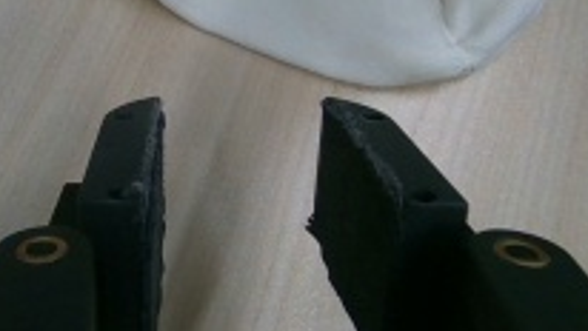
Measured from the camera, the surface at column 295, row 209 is 15.0 cm away.
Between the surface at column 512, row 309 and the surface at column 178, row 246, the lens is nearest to the surface at column 512, row 309.
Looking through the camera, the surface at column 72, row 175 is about 13.6 cm away.
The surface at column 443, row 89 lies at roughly 16.8 cm from the camera.
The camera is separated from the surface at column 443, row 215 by 7.7 cm.
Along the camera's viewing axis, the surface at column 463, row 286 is 7.6 cm out.
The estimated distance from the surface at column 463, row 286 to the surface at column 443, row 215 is 0.8 cm.
